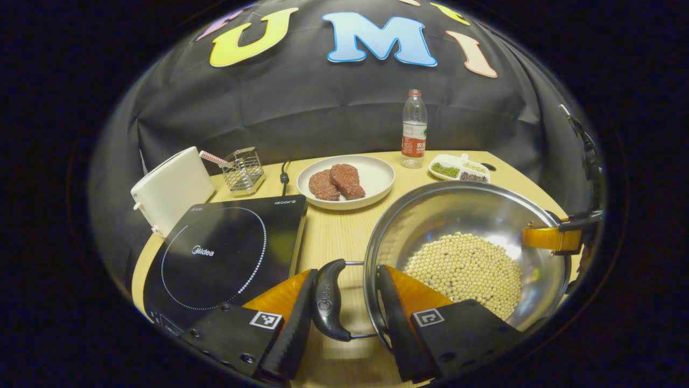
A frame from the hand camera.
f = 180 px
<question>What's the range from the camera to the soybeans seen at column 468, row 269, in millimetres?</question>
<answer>The soybeans seen at column 468, row 269 sits about 160 millimetres away.</answer>
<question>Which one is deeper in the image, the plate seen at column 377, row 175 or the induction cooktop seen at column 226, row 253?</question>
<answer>That would be the plate.</answer>
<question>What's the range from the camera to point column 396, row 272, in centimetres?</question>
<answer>Approximately 12.3 centimetres.</answer>
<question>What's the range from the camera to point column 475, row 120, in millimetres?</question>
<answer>I'd estimate 438 millimetres.</answer>
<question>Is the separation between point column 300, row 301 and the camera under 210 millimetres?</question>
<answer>Yes.</answer>
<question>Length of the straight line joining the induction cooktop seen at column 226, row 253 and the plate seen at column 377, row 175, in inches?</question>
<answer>Somewhere around 13.4 inches.</answer>
